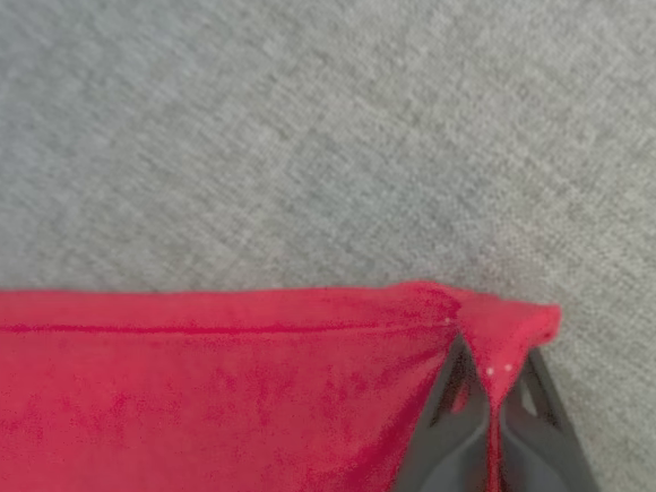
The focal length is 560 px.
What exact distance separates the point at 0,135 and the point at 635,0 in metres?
0.111

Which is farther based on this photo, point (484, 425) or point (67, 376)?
point (67, 376)

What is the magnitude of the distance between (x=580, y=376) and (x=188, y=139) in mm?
79

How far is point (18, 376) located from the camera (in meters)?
0.108

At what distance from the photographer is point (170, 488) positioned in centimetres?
10.2

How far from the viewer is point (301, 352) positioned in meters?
0.097

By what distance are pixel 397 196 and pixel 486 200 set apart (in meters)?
0.015

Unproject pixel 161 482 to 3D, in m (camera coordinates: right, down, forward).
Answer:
(-0.028, 0.041, 0.102)

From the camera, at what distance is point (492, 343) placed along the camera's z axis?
8.2 centimetres

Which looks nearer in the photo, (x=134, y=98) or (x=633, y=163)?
(x=633, y=163)

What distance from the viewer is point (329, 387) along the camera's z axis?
0.095m

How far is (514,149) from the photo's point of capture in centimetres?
9.1

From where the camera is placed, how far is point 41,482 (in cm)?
10.7

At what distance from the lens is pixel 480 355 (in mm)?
83

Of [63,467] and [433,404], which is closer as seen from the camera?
[433,404]

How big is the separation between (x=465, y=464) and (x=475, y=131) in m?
0.054

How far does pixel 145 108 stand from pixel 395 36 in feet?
0.145

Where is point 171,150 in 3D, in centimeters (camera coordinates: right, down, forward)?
(-2.6, -1.6, 10.5)

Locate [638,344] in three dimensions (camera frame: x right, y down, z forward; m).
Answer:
(0.053, 0.017, 0.086)

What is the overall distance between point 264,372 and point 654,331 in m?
0.067

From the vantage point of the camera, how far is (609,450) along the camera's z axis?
3.42 inches
